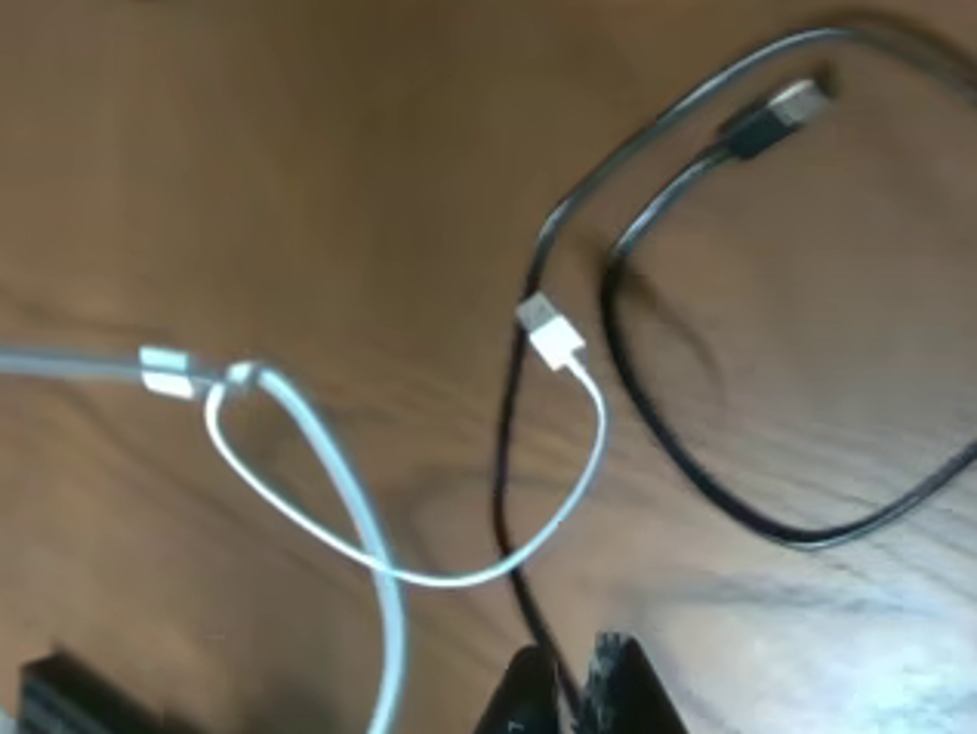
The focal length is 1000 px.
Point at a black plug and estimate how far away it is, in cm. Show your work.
Position in the image: (787, 109)
Endpoints: (725, 147), (828, 85)
Span in pixels = √((828 − 725)² + (147 − 85)²) = 120 px
True span ≈ 3.6 cm
Depth = focal length × true span / span in pixels = 1000 × 3.6 / 120 = 30.0 cm
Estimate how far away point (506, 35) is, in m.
0.373
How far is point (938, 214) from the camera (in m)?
0.290
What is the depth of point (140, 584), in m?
0.521
